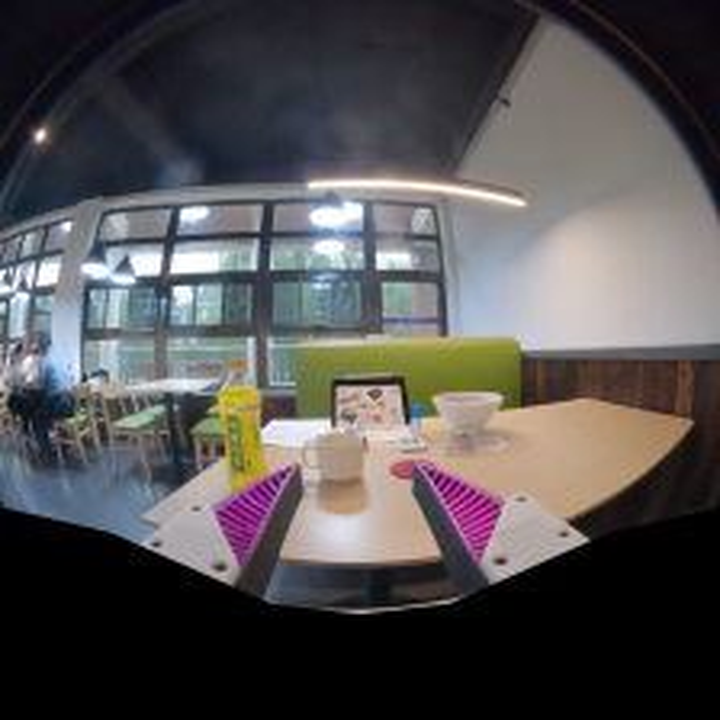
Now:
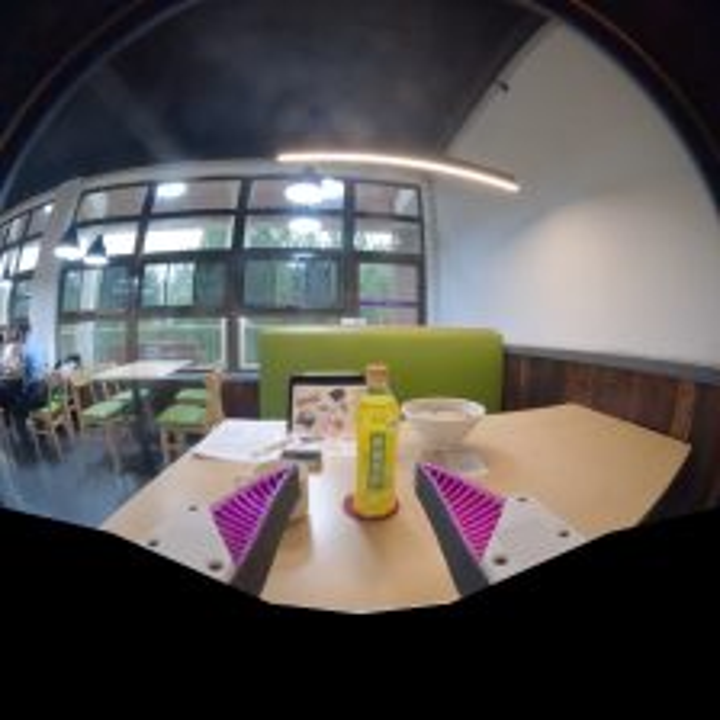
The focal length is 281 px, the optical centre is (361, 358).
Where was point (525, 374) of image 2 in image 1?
[541, 376]
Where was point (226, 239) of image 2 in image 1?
[252, 261]
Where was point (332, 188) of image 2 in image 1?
[352, 210]
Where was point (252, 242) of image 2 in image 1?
[277, 264]
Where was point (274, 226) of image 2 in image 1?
[298, 248]
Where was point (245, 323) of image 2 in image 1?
[273, 342]
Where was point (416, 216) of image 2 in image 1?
[433, 235]
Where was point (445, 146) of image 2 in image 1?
[454, 167]
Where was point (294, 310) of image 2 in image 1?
[321, 329]
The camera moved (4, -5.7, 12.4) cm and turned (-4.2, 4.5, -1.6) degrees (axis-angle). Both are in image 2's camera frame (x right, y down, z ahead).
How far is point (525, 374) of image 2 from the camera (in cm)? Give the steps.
In image 1: (541, 376)
Lens distortion: too large to triangulate
Depth ≈ 128.5 cm
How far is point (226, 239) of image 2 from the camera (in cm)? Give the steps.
In image 1: (252, 261)
Lens distortion: too large to triangulate
Depth ≈ 288.4 cm
